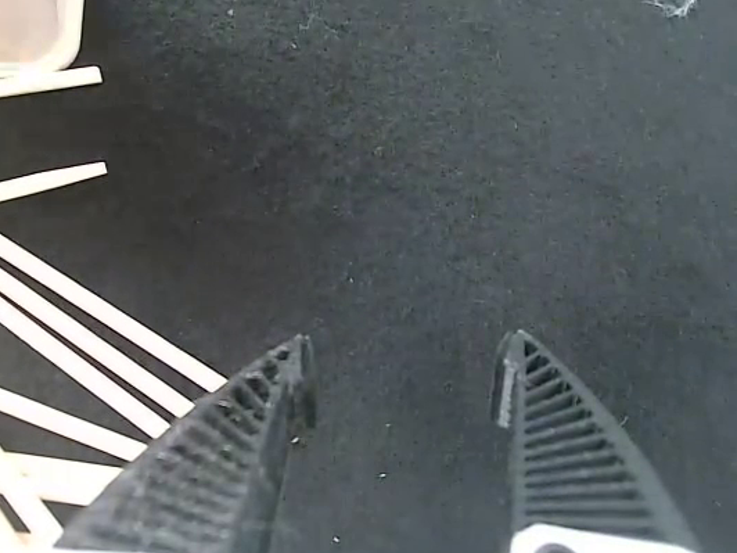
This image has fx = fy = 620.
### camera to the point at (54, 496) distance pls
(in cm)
18.1

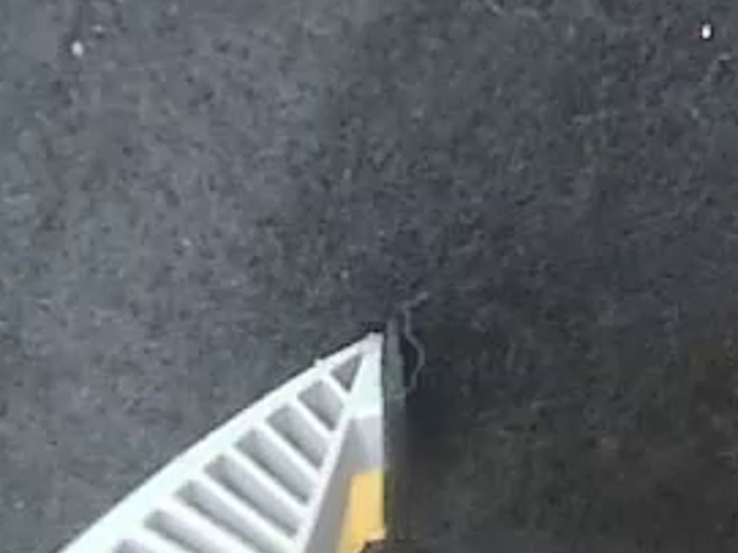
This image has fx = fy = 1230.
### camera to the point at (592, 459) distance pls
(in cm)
13.0

